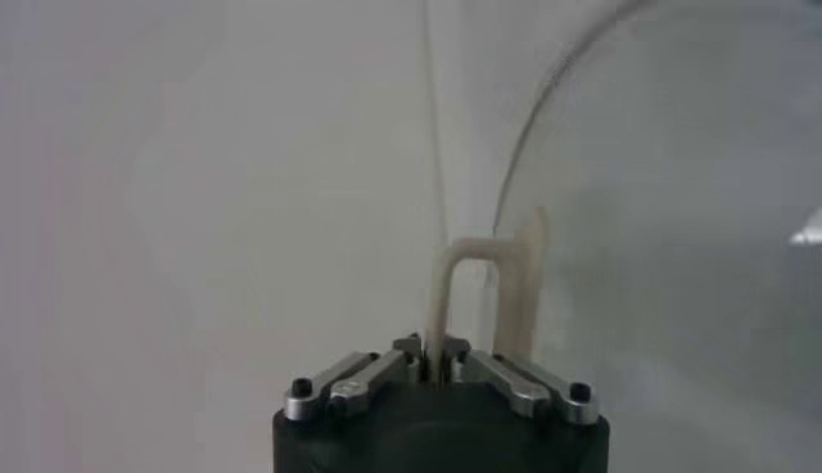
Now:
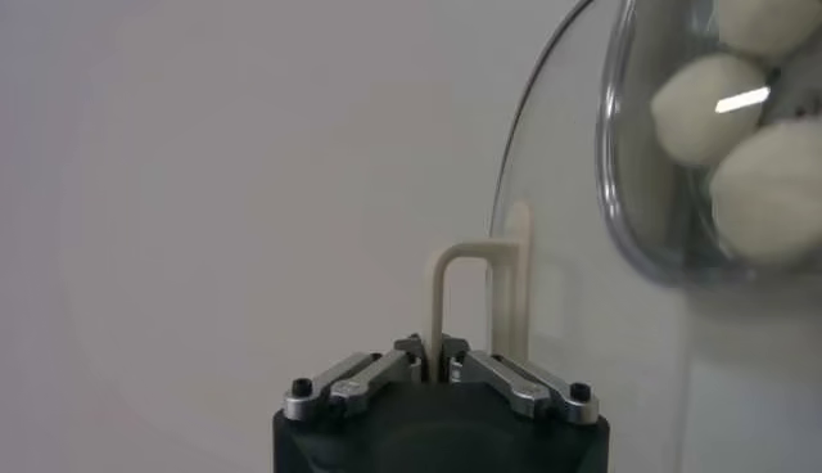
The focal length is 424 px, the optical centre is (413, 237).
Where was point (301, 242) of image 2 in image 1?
[32, 100]
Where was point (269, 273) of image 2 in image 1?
[3, 141]
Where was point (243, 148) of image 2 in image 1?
out of view
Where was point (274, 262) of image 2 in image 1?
[6, 128]
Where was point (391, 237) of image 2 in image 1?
[132, 75]
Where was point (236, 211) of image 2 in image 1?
out of view
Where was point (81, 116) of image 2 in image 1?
out of view
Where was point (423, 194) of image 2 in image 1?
[154, 24]
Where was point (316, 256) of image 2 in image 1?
[54, 112]
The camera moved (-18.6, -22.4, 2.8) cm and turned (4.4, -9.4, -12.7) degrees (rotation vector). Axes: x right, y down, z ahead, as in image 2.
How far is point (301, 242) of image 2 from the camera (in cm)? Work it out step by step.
Same point in image 1: (32, 100)
Lens distortion: small
With the camera's turn undone = (32, 100) rotated by (-4.4, 9.4, 12.7) degrees = (179, 86)
Disparity in y = 86 - 242 = -156 px
Pixels from centre = 86 - 237 = -151 px
Depth = (focal length * move down - pixels from centre * move ahead) / disparity = (424 * (-22.4) - (-151) * 2.8) / (-156) = (-9497.6 - (-422.8)) / (-156) = -9074.8 / (-156) = 58.2 cm
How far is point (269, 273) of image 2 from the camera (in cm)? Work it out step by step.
Same point in image 1: (3, 141)
Lens distortion: small
With the camera's turn undone = (3, 141) rotated by (-4.4, 9.4, 12.7) degrees = (148, 116)
Disparity in y = 116 - 273 = -157 px
Pixels from centre = 116 - 237 = -121 px
Depth = (focal length * move down - pixels from centre * move ahead) / disparity = (424 * (-22.4) - (-121) * 2.8) / (-157) = (-9497.6 - (-338.8)) / (-157) = -9158.8 / (-157) = 58.3 cm
